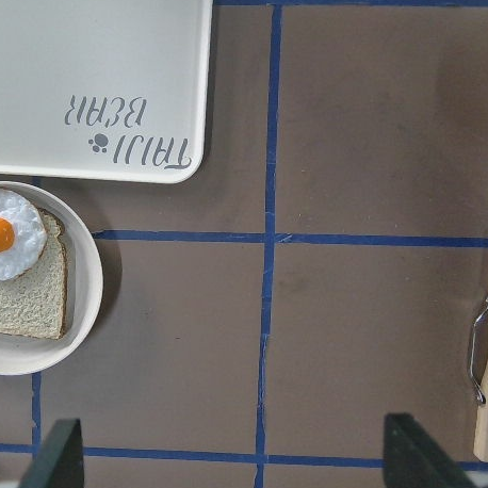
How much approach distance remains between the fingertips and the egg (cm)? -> About 33.3 cm.
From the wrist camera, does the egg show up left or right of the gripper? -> Left.
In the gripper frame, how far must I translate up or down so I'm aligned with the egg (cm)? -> 4.8 cm up.
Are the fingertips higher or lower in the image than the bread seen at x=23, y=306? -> Lower.
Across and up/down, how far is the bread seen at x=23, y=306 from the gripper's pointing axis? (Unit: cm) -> 18.8 cm to the left; 3.4 cm down.
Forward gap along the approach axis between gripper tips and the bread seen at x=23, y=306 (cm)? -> About 34.8 cm.
